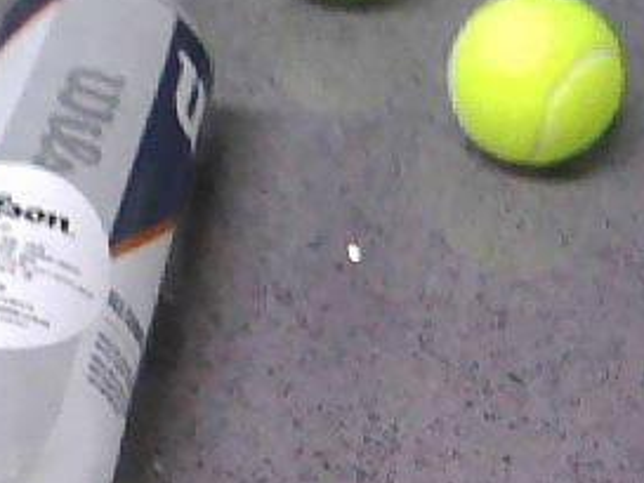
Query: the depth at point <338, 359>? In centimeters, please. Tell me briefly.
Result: The range from the camera to point <338, 359> is 38.8 cm.
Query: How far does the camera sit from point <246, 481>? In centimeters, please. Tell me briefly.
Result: Point <246, 481> appears at a camera distance of 35.3 cm.
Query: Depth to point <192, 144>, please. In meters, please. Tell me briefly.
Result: From where the picture was taken, point <192, 144> is about 0.407 m away.
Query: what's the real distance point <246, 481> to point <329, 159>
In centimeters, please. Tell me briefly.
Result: As the crow flies, point <246, 481> to point <329, 159> is 15.3 cm.
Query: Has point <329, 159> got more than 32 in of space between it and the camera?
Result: No.
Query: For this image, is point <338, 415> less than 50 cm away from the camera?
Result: Yes.
